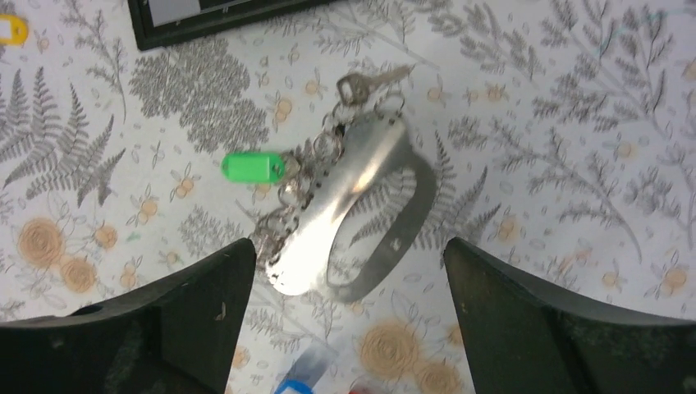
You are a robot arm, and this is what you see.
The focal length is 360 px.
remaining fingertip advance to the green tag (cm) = 10.4
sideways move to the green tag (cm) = left 7.4
